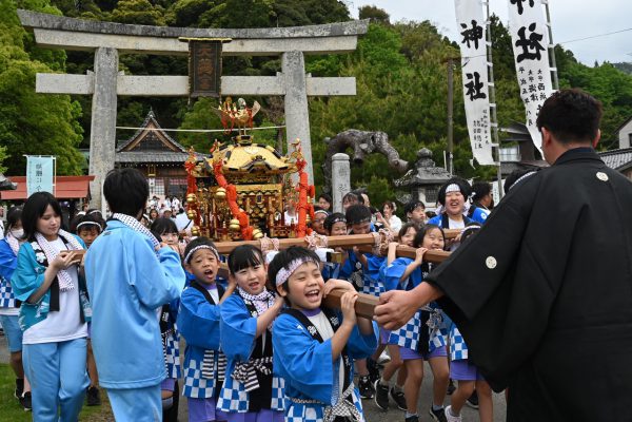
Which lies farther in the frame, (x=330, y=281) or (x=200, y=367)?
(x=200, y=367)

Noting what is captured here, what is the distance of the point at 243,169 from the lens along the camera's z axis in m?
7.66

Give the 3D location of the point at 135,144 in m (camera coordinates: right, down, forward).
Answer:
(-11.60, -4.30, 38.91)

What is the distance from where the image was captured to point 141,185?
345 cm

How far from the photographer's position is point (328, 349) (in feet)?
9.10

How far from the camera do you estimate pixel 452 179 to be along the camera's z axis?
6102mm

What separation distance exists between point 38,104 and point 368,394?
2185 centimetres

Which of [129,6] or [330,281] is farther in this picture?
[129,6]

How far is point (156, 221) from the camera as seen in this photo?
536 cm

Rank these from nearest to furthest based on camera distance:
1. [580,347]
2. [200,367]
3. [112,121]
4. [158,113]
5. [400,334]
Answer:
[580,347] < [200,367] < [400,334] < [112,121] < [158,113]

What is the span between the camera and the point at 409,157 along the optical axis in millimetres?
19984

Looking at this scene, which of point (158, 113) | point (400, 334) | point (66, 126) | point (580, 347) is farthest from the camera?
point (158, 113)

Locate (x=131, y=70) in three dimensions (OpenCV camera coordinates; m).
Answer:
(-12.89, -9.81, 42.25)

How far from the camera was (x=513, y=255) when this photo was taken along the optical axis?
2184 mm

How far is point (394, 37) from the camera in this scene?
41.1 m

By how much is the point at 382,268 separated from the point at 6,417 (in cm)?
368

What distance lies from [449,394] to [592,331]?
4.19 metres

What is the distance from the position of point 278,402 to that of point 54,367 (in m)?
1.59

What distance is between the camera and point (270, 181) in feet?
26.5

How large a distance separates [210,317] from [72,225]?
13.0 ft

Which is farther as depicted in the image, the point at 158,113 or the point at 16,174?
the point at 158,113

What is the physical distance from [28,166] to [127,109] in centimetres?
2944

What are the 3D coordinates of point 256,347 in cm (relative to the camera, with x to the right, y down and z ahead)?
(-36, 82, 364)
